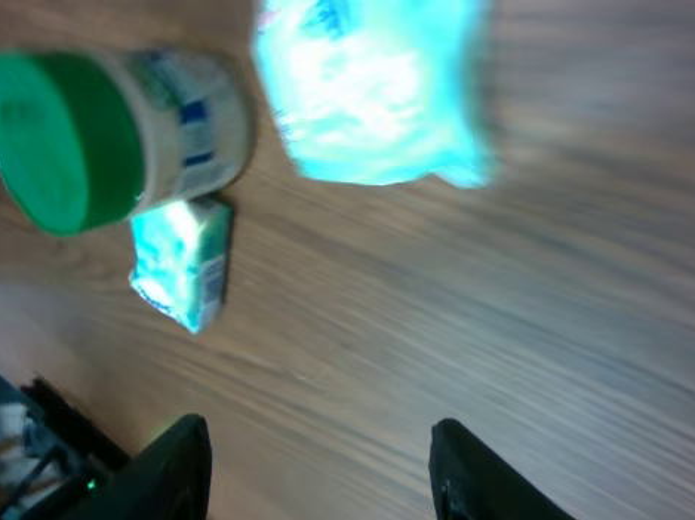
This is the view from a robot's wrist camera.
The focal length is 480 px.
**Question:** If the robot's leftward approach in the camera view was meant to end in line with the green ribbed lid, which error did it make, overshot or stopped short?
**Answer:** Stopped short.

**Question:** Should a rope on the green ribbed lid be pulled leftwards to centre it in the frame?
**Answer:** No.

